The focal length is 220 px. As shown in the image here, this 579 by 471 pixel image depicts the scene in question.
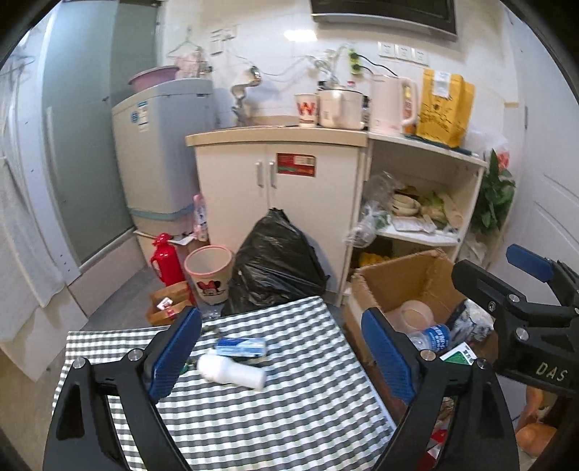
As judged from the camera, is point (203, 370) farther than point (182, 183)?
No

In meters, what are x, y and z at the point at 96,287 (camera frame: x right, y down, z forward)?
(-1.104, 0.231, 0.983)

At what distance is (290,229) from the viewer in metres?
0.801

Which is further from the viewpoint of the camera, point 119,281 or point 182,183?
point 119,281

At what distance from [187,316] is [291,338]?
291 mm

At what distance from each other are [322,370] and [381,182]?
759 millimetres

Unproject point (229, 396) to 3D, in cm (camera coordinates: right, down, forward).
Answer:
(-7.5, 21.3, 26.6)

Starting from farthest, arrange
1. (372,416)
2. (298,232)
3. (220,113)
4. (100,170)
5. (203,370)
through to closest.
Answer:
(220,113) > (100,170) > (298,232) > (203,370) > (372,416)

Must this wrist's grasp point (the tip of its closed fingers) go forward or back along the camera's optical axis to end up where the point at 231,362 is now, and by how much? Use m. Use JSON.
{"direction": "forward", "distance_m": 0.155}

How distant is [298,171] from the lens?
768mm

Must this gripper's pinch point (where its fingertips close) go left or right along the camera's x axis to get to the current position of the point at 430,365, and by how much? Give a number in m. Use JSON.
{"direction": "right", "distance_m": 0.057}

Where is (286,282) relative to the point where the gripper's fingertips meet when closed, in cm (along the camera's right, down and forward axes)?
(1.9, 9.3, 70.7)

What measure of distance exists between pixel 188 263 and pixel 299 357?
0.840m

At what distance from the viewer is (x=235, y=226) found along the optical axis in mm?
1009

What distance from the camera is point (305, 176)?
769mm

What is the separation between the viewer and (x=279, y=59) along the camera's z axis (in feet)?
2.808

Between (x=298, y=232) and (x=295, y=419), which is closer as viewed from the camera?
(x=295, y=419)

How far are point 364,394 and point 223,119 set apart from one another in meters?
1.403

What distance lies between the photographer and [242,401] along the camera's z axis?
0.259 meters

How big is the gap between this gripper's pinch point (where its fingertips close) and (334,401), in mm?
231

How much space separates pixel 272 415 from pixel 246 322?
0.177 metres

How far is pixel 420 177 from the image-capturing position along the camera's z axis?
935 mm

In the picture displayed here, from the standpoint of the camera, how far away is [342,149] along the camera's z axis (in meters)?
0.669

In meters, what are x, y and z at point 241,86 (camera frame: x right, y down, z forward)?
(-0.198, -0.812, 0.887)

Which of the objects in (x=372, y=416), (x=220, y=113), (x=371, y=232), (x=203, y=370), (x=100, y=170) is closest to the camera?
(x=372, y=416)

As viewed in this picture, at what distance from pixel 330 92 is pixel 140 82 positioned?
1.000 metres

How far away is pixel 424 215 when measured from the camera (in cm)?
83.2
